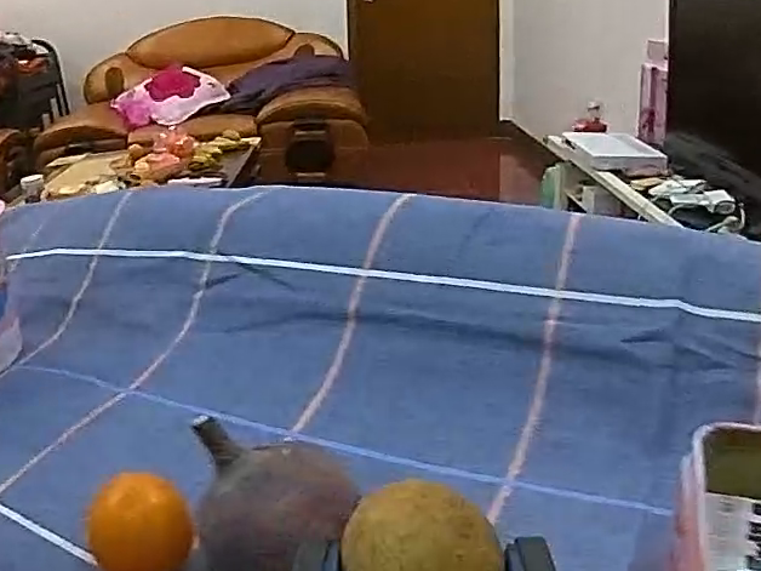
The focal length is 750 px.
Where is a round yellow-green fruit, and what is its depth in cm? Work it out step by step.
Pixel: (417, 548)
Edges: (342, 567), (503, 567)
Span in pixels = 503 - 342 = 161 px
Actual span ~ 2.5 cm
Distance = focal length * actual span / span in pixels = 750 * 2.5 / 161 = 11.6 cm
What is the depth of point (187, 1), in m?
3.733
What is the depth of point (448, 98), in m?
4.267
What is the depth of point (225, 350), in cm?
34.8
